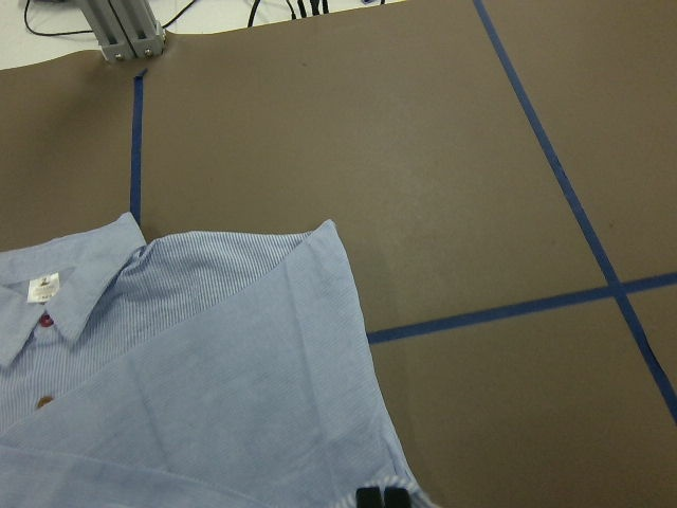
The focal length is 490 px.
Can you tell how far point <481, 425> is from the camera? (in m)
About 0.353 m from the camera.
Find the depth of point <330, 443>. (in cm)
34.9 cm, roughly.
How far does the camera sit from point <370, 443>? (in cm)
Roughly 34.8 cm from the viewpoint.
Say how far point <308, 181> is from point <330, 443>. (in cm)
Straight line: 23.6 cm.
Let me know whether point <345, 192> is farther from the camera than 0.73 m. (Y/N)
N
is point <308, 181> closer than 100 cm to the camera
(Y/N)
Y
